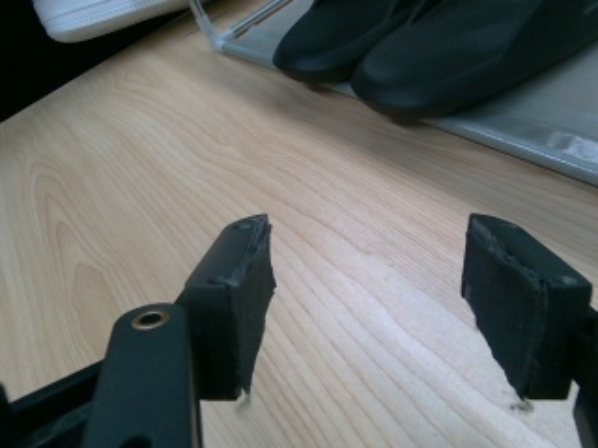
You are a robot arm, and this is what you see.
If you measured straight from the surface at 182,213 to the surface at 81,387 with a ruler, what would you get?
0.217m
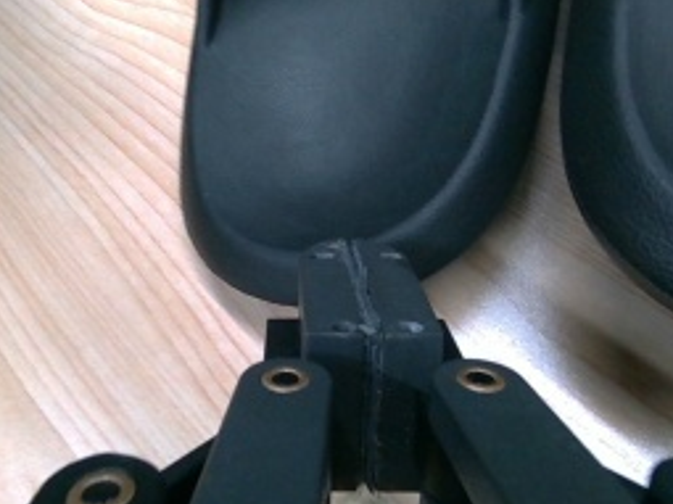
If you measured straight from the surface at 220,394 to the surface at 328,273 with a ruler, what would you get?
0.063m
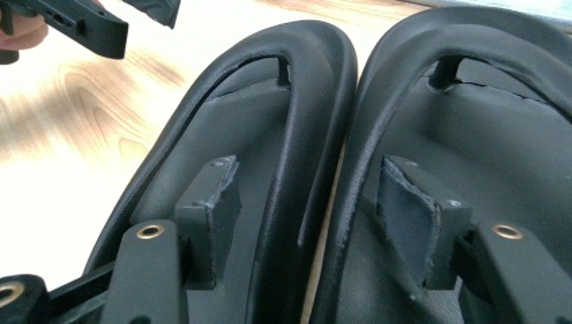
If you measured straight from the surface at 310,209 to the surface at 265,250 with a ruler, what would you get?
0.019m
